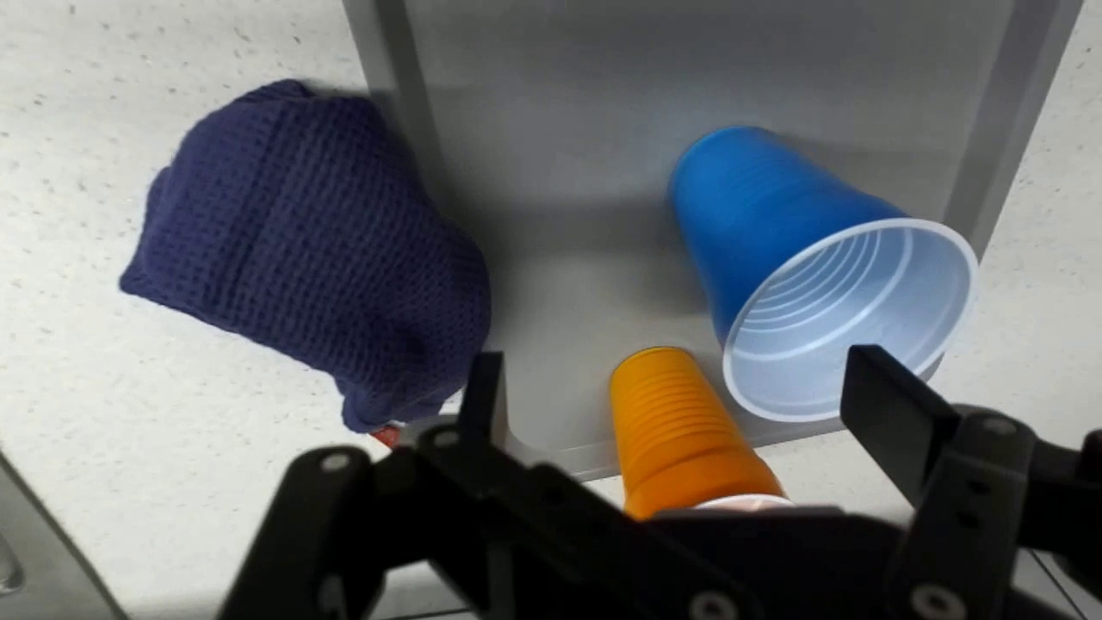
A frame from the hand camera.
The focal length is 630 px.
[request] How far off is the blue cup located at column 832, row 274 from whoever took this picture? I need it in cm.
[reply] 26.8cm
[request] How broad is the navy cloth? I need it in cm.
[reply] 8.8cm
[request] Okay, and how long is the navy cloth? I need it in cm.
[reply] 14.8cm
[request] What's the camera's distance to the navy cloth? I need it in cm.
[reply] 21.6cm
